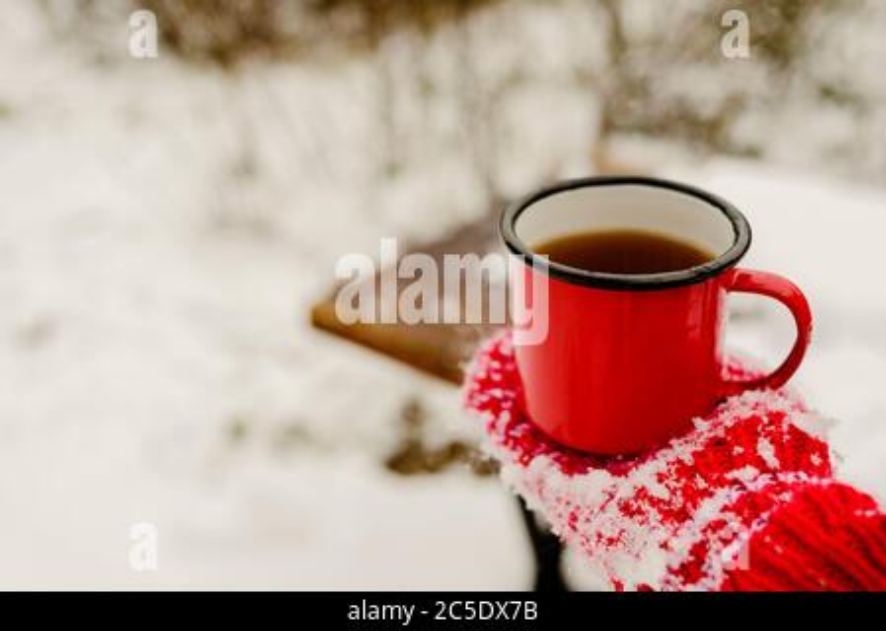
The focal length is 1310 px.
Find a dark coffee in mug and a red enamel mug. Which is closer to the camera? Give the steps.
Dark coffee in mug: at (624, 253), depth: about 47.1 cm
Red enamel mug: at (632, 320), depth: about 42.8 cm
Compare the depths: 42.8 < 47.1
Closer to the camera: red enamel mug
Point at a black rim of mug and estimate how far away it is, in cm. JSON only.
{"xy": [628, 279], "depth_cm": 41.9}
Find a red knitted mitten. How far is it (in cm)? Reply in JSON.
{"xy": [660, 488], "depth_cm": 45.3}
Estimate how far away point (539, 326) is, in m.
0.45
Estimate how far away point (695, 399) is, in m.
0.46
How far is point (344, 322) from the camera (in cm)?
62.3
